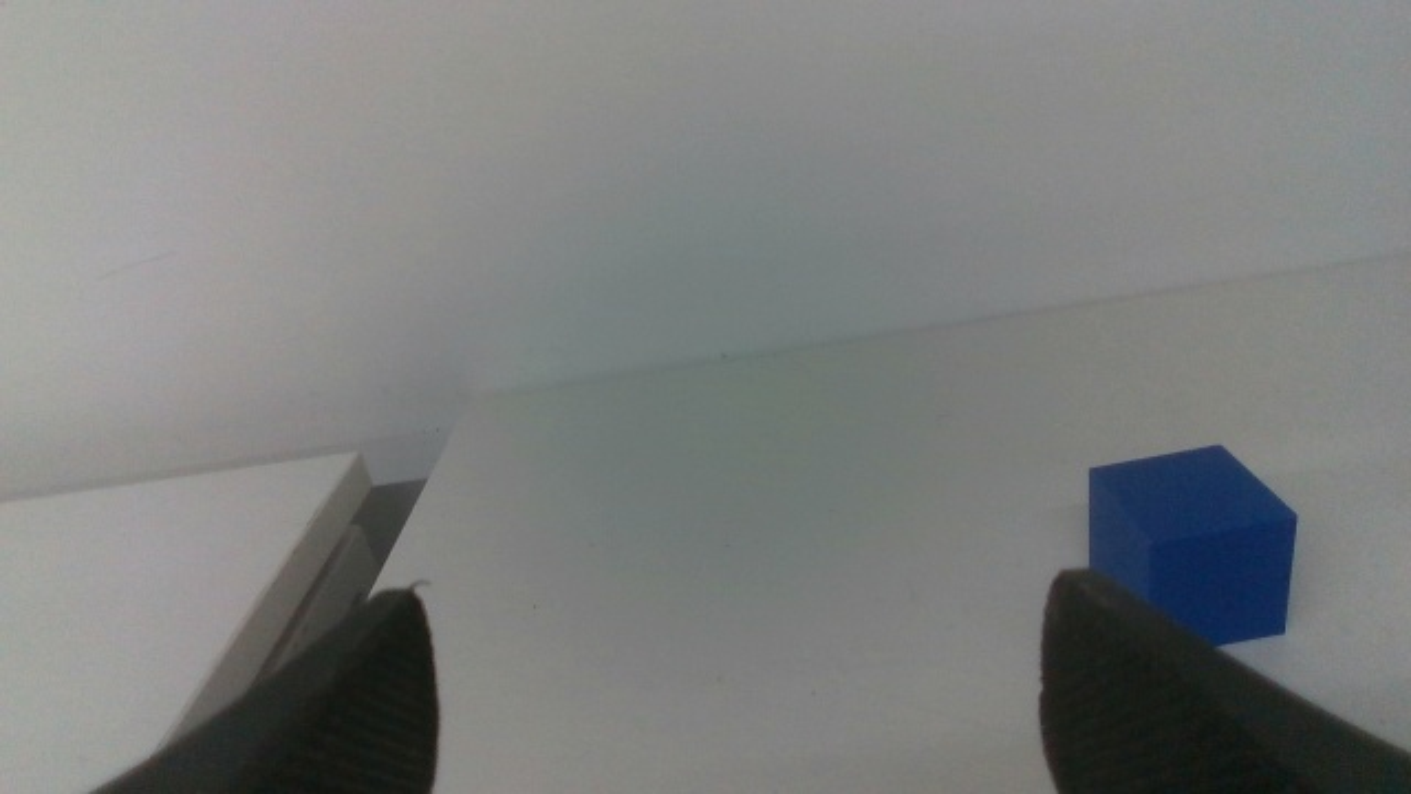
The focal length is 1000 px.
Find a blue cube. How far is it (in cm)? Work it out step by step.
Pixel: (1193, 526)
Edges: (1090, 544), (1293, 544)
Size in the image = 1293 − 1090 = 203 px
True size ≈ 6.9 cm
Depth = focal length × true size ÷ size in the image = 1000 × 6.9 ÷ 203 = 34.0 cm
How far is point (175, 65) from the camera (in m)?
0.563
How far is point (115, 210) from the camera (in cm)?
60.2
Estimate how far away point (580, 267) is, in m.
0.620
